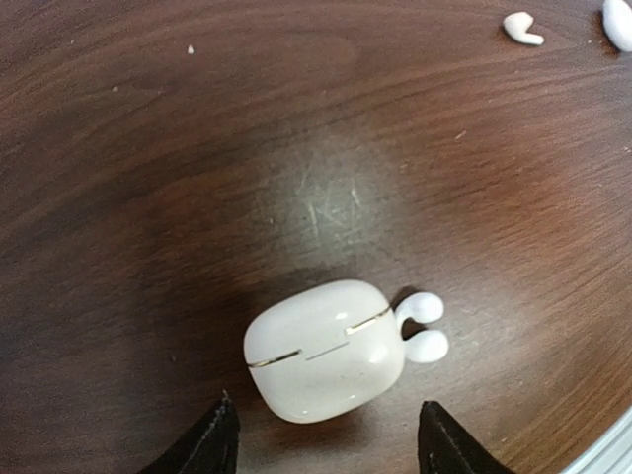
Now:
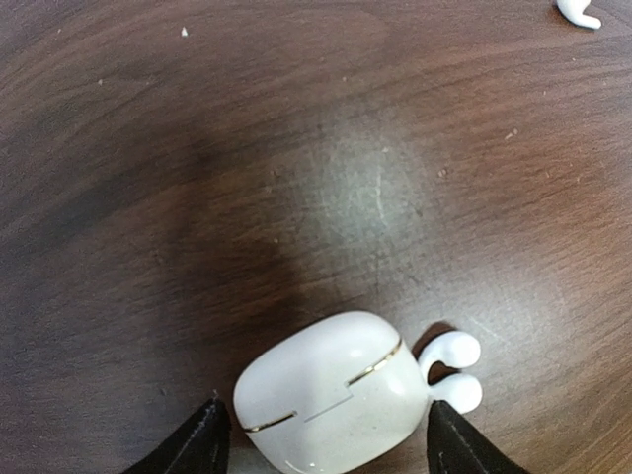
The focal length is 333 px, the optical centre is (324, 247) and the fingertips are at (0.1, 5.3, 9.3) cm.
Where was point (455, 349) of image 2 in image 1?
[423, 307]
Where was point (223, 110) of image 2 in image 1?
[226, 116]
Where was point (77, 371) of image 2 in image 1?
[87, 347]
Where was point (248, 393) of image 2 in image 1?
[260, 334]
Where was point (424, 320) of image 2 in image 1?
[395, 284]
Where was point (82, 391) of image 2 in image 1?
[92, 366]
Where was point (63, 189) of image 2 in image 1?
[80, 180]
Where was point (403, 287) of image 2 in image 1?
[376, 258]
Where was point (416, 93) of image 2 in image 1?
[382, 103]
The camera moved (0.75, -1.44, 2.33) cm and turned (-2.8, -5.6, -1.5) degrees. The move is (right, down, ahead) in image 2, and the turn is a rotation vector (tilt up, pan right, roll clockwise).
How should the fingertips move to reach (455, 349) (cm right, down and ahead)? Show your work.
Match in image 1: (423, 307)
Lens distortion: too large to triangulate
Estimated depth: about 9.7 cm
Right of the camera: about 4.2 cm
Down from the camera: about 3.2 cm
Offset = (right, down, depth) - fingertips = (4.2, 3.2, 9.7) - (0.1, 5.3, 9.3) = (4.1, -2.1, 0.4) cm
Between the fingers? maybe
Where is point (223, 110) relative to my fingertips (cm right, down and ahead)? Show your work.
Match in image 1: (226, 116)
Lens distortion: large, but it has little effect on this depth
Corrected for the turn = (226, 116) rotated by (2.8, 5.6, 1.5) degrees = (262, 98)
Shift in x = 262 - 223 = 39 px
Pixels from centre = 262 - 324 = -62 px
Depth = (focal length * move right - pixels from centre * move ahead) / shift = (333 * 0.75 - (-62) * 2.33) / 39 = (249.75 - (-144.46)) / 39 = 394.21 / 39 = 10.1 cm
Right of the camera: about -3.4 cm
Down from the camera: about -4.6 cm
Offset = (right, down, depth) - fingertips = (-3.4, -4.6, 10.1) - (0.1, 5.3, 9.3) = (-3.5, -9.9, 0.8) cm
Between the fingers? no
